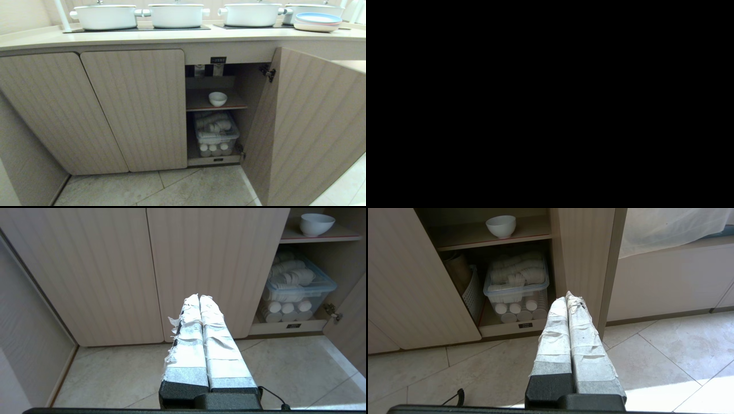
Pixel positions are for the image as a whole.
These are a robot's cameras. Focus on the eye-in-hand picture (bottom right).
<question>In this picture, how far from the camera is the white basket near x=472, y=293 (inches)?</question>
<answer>It's roughly 37.7 inches from the lens.</answer>
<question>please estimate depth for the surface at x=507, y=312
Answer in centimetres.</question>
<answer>That's 92.8 centimetres.</answer>
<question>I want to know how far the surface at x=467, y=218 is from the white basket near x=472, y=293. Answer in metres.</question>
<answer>Best guess: 0.366 metres.</answer>
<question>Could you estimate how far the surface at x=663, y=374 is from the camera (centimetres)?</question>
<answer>That's 81.6 centimetres.</answer>
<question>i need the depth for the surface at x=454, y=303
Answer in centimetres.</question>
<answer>Approximately 77.3 centimetres.</answer>
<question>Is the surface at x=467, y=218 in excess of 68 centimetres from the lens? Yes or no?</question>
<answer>yes</answer>
